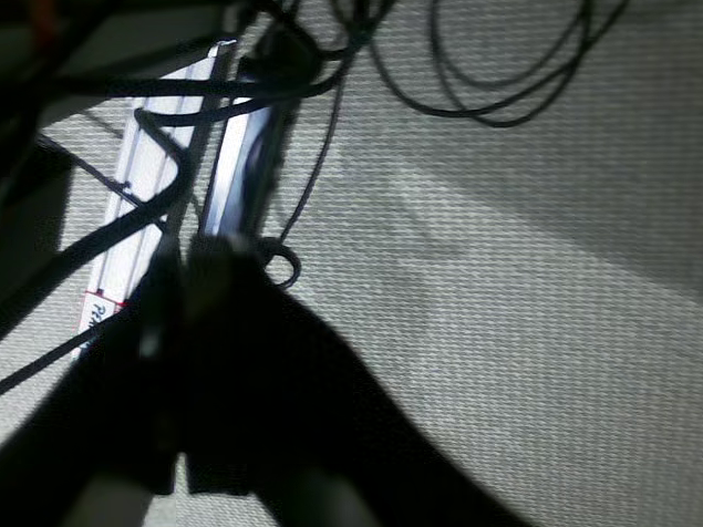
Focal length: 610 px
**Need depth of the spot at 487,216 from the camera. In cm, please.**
63.4 centimetres

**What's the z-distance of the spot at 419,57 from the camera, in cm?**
57.2 centimetres

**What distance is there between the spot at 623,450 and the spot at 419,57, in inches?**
19.5 inches

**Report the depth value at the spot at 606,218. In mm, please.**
636 millimetres

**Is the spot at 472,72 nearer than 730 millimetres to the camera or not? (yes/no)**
yes

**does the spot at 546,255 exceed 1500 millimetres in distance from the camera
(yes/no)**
no

